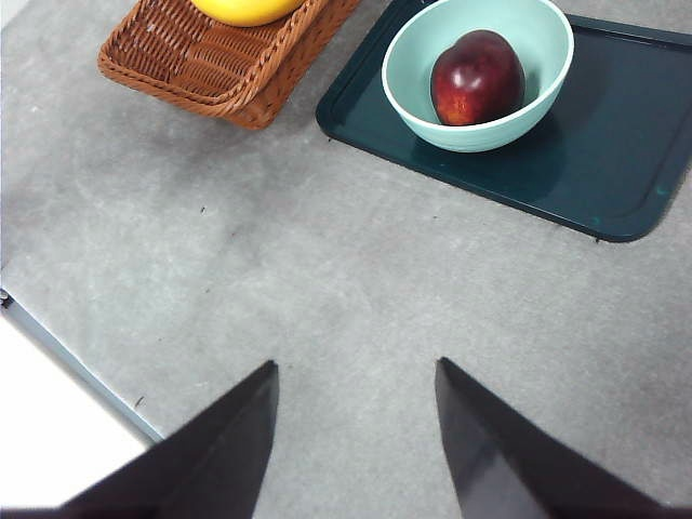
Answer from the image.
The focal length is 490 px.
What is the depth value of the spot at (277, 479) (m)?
The camera sees the spot at (277, 479) at a depth of 0.300 meters.
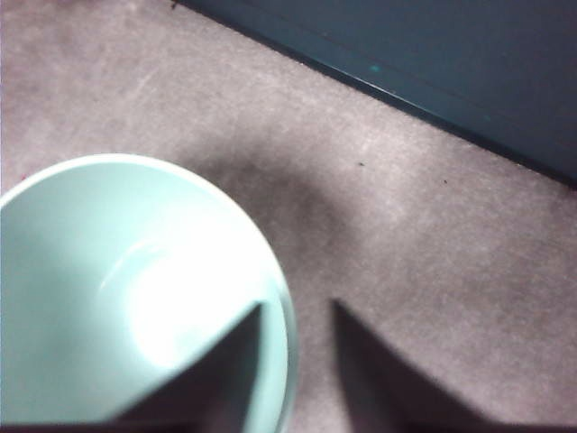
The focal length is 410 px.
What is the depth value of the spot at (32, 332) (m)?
The camera sees the spot at (32, 332) at a depth of 0.146 meters.
